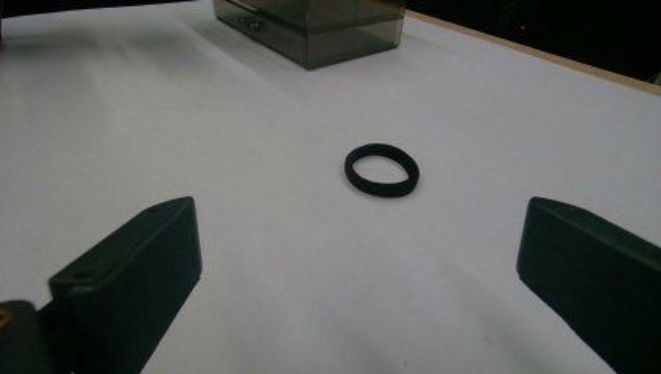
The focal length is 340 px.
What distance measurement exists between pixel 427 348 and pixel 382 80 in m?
0.263

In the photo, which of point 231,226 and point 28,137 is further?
point 28,137

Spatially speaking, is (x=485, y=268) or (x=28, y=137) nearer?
(x=485, y=268)

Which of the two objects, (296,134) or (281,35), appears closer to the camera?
(296,134)

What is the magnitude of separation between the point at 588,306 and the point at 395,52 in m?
0.373

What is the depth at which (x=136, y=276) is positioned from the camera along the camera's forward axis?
2.45 inches

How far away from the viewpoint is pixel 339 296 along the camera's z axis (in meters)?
0.147

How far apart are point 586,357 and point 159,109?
304 millimetres

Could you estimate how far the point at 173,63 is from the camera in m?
0.349

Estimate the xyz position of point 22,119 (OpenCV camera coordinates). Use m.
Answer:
(-0.231, -0.051, 0.253)

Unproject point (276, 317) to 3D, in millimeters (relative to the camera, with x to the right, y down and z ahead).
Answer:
(-22, 54, 139)

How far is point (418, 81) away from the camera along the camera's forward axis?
333mm

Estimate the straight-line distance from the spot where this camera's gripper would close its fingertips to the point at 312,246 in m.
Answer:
0.063

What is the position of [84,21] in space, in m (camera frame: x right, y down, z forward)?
(-0.330, -0.223, 0.453)

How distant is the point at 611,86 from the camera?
343mm

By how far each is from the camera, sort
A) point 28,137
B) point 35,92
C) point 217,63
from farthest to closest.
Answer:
point 217,63 > point 35,92 > point 28,137

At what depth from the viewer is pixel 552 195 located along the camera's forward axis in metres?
0.205

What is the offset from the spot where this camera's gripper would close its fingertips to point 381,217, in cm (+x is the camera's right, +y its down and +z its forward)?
(1.9, 1.0, 7.4)

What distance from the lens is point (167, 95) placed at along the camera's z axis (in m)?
0.290

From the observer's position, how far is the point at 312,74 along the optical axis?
34.0 centimetres

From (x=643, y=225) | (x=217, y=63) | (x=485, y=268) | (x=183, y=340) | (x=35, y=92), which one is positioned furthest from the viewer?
(x=217, y=63)

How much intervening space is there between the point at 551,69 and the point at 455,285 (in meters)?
0.339

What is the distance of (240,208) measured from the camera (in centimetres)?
18.8

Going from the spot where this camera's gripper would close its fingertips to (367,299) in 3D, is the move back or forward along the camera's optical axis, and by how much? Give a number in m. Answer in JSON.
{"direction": "forward", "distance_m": 0.034}

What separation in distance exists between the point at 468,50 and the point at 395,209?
1.040 ft

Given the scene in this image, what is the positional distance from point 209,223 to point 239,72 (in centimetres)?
20.8

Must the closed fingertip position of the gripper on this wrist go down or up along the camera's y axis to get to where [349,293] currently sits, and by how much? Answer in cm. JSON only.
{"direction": "down", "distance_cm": 4.0}
